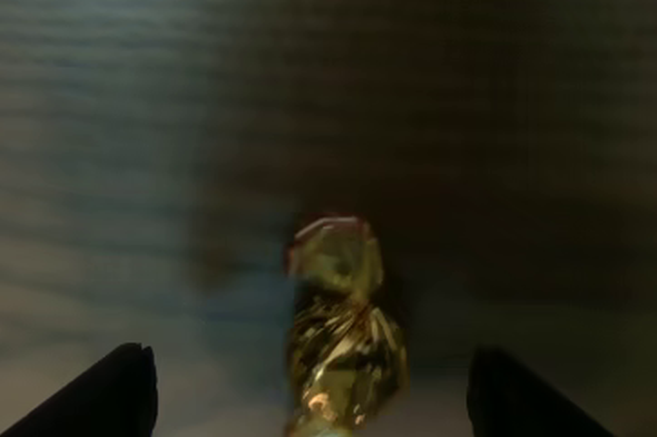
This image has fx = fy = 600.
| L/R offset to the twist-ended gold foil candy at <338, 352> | right by 2 millimetres |
